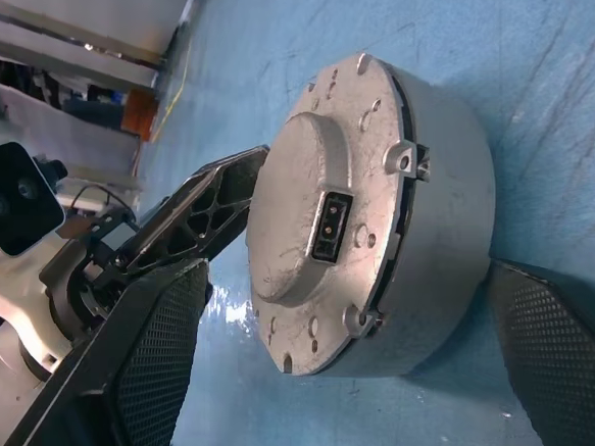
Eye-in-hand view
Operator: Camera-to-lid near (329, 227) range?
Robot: Around 93 mm.
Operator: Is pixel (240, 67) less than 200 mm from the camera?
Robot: Nope.
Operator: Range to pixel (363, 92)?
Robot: Around 99 mm.
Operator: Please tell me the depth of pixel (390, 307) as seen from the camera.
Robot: Around 85 mm.
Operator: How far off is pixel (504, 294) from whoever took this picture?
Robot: Around 85 mm.
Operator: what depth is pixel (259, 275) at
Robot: Around 117 mm.
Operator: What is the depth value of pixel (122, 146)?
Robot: Around 1088 mm.
